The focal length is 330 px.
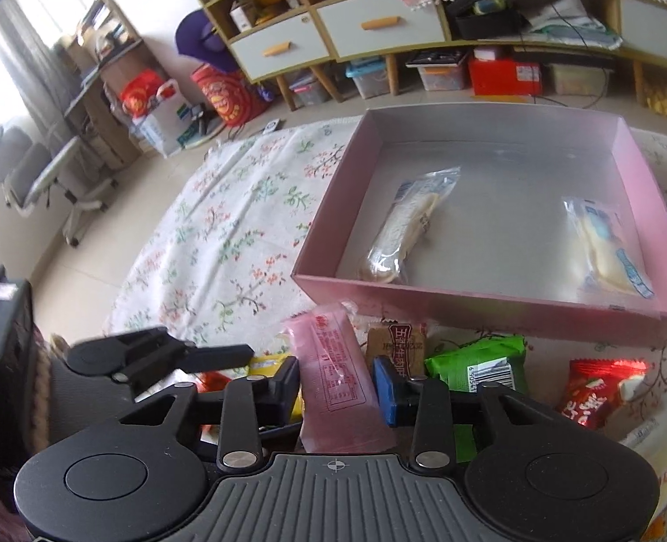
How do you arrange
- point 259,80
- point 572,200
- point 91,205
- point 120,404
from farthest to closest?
point 91,205, point 259,80, point 572,200, point 120,404

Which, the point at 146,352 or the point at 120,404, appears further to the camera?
the point at 146,352

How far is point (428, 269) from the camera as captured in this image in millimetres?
226

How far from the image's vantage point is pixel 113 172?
2.028 meters

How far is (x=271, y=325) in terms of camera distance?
0.250 metres

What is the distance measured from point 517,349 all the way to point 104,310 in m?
1.348

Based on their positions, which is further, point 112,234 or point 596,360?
point 112,234

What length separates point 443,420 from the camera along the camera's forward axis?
6.9 cm

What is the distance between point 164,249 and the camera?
1.270 ft

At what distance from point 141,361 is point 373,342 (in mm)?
142

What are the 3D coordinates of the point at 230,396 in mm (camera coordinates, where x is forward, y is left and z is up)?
(81, 28, -33)

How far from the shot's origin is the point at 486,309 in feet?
0.525

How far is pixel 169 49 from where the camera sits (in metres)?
1.322

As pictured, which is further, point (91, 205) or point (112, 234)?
point (91, 205)

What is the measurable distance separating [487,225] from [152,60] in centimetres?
204.8

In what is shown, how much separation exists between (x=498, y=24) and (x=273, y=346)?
97.2 centimetres

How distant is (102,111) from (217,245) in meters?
2.212

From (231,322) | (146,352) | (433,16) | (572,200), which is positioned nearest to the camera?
(146,352)

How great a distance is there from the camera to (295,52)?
962 millimetres

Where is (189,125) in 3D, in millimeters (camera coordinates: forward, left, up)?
(1527, 773, 787)

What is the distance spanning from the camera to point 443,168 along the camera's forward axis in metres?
0.275

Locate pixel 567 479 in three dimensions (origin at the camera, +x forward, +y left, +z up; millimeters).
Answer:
(40, -43, -38)

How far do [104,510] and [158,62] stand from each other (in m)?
2.120
